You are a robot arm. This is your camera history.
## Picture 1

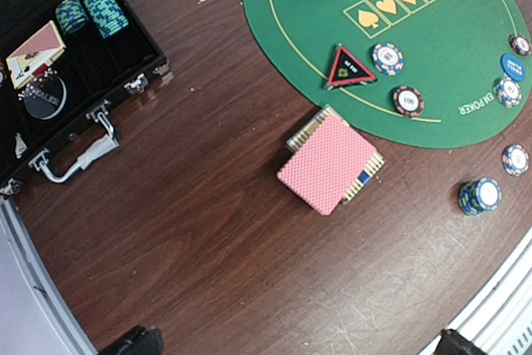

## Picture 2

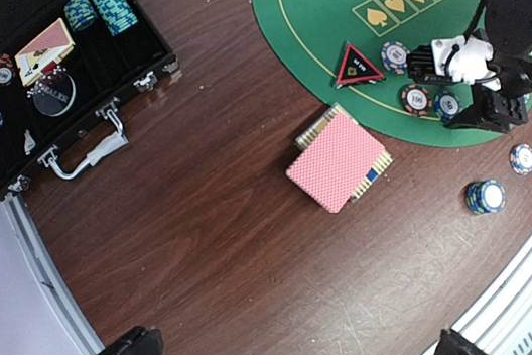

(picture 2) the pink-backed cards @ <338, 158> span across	8.9 centimeters
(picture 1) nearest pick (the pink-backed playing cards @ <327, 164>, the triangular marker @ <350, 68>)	The pink-backed playing cards
